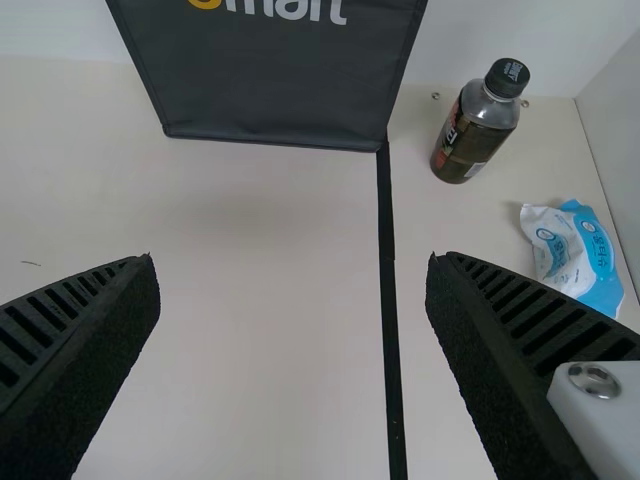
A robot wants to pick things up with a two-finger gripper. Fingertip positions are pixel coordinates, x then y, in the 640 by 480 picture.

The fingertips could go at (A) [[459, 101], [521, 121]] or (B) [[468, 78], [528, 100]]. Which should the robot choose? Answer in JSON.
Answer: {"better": "B", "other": "slips"}

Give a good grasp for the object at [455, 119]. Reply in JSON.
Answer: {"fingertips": [[456, 82], [535, 112]]}

